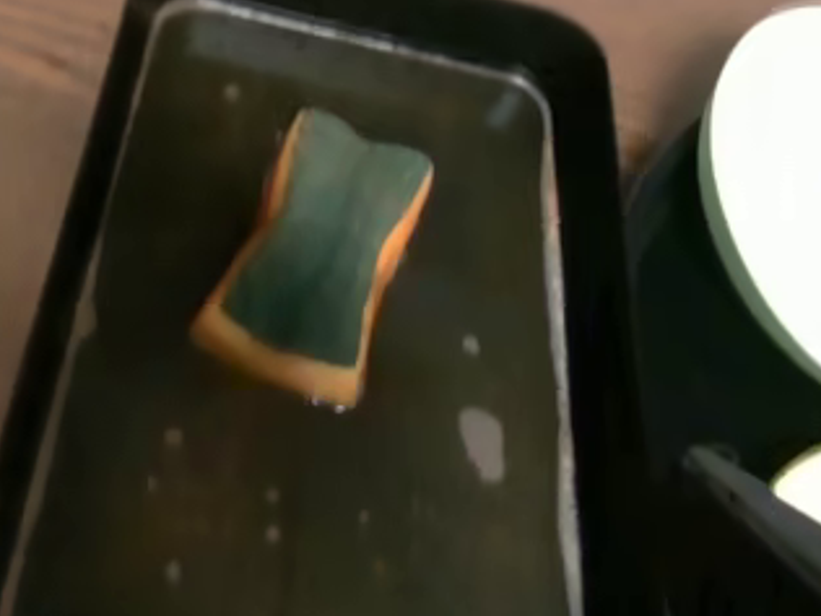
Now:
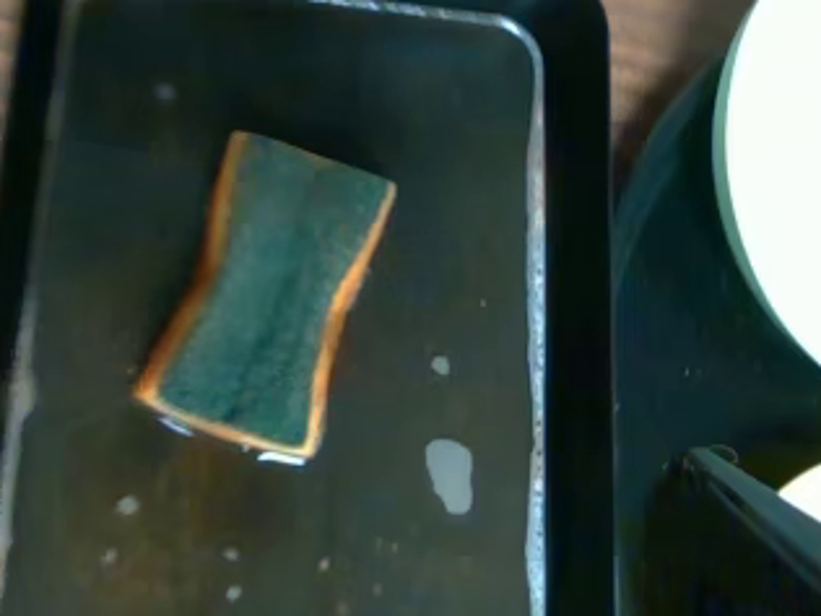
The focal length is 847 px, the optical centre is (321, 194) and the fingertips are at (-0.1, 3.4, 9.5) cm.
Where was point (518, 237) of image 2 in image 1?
[535, 248]
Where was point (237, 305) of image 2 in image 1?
[294, 245]
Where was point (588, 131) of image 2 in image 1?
[594, 148]
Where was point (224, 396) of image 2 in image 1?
[281, 319]
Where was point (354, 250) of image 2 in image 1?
[402, 209]
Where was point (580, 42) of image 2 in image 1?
[584, 82]
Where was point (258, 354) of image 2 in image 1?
[313, 289]
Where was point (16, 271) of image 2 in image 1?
[90, 213]
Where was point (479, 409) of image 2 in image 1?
[508, 386]
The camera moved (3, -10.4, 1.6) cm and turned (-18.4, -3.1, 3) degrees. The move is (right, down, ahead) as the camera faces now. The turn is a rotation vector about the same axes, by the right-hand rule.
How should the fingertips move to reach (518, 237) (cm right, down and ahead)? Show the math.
Match in image 1: (535, 248)
Lens distortion: small
With the camera's turn undone = (535, 248) rotated by (18.4, 3.1, -3) degrees = (588, -44)
Shift in y = -44 - 237 = -281 px
Pixels from centre = -44 - 194 = -238 px
Depth = (focal length * move down - pixels from centre * move ahead) / shift = (847 * (-10.4) - (-238) * 1.6) / (-281) = (-8808.8 - (-380.8)) / (-281) = -8428 / (-281) = 30.0 cm
Right of the camera = (x - centre x) * depth / focal length = (518 - 321) * 30.0 / 847 = 7.0 cm
Down from the camera = (y - centre y) * depth / focal length = (237 - 194) * 30.0 / 847 = 1.5 cm
From the fingertips = (right, down, depth) - fingertips = (7.0, 1.5, 30.0) - (-0.1, 3.4, 9.5) = (7.1, -1.9, 20.5) cm
Between the fingers? no
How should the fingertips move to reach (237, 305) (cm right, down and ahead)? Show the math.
Match in image 1: (294, 245)
Lens distortion: small
With the camera's turn undone = (294, 245) rotated by (18.4, 3.1, -3) degrees = (336, -32)
Shift in y = -32 - 305 = -337 px
Pixels from centre = -32 - 194 = -226 px
Depth = (focal length * move down - pixels from centre * move ahead) / shift = (847 * (-10.4) - (-226) * 1.6) / (-337) = (-8808.8 - (-361.6)) / (-337) = -8447.2 / (-337) = 25.1 cm
Right of the camera = (x - centre x) * depth / focal length = (237 - 321) * 25.1 / 847 = -2.5 cm
Down from the camera = (y - centre y) * depth / focal length = (305 - 194) * 25.1 / 847 = 3.3 cm
From the fingertips = (right, down, depth) - fingertips = (-2.5, 3.3, 25.1) - (-0.1, 3.4, 9.5) = (-2.4, -0.1, 15.6) cm
Between the fingers? no
